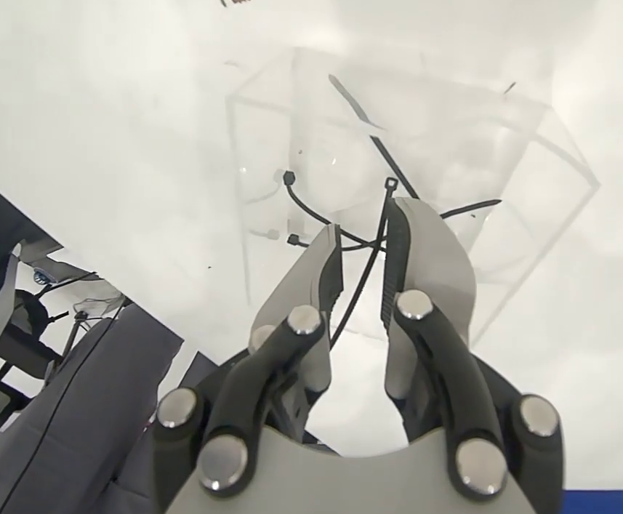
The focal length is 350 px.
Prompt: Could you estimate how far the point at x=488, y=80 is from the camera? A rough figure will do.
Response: 10 centimetres

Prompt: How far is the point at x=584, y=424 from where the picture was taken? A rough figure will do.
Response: 24 centimetres

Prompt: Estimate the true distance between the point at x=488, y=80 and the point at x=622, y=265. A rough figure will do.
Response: 10 centimetres

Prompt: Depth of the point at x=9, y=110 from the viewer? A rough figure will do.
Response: 16 centimetres

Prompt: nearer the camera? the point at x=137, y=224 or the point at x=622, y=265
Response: the point at x=622, y=265

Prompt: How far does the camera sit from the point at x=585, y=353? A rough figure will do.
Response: 18 centimetres

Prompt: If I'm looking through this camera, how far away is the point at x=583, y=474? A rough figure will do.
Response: 30 centimetres

